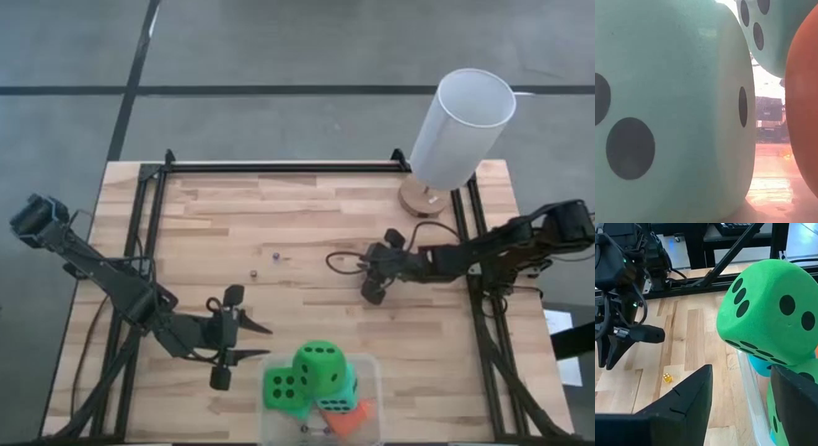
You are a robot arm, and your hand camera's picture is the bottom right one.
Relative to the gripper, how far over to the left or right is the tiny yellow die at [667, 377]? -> I'd say 0.124m left.
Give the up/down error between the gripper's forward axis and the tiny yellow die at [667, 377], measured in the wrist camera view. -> 0.156m down in the wrist view.
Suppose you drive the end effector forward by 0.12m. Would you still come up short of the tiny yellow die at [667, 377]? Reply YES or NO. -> YES.
